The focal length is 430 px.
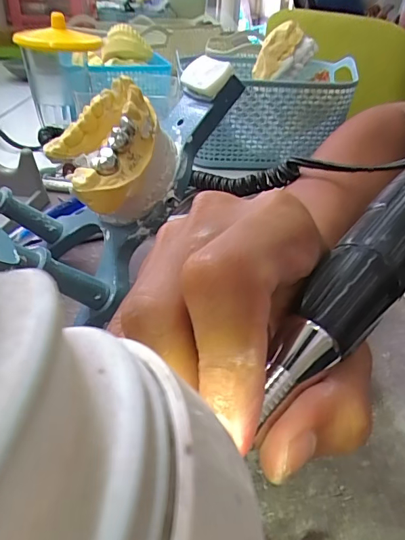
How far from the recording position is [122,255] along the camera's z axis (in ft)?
0.705

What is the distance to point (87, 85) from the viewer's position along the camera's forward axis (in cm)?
48.0

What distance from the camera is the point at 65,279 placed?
18.9cm

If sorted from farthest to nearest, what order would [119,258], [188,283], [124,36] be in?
[124,36]
[119,258]
[188,283]

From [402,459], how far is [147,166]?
0.527ft

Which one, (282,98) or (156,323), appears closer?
(156,323)

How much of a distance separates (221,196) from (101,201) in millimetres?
65

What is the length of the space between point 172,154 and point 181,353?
0.129 metres

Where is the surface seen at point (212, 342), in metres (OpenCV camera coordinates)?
(0.002, 0.017, 0.100)

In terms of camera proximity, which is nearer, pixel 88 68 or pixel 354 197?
pixel 354 197

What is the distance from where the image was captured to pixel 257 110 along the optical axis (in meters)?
0.378

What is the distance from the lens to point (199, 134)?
0.219 metres

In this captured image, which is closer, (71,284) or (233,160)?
(71,284)

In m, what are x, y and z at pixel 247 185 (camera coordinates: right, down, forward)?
(0.032, -0.059, 0.301)

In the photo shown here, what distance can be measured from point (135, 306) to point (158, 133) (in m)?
0.117

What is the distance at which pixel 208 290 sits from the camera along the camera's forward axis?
0.098 meters

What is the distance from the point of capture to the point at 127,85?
0.639 ft

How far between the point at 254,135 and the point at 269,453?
1.096 ft

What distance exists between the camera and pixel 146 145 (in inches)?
7.66

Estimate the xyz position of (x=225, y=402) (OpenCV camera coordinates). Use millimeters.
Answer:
(5, 31, 100)

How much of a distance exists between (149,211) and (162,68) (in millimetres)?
379

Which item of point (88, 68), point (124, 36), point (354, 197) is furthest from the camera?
point (124, 36)

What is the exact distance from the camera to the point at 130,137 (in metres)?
0.188
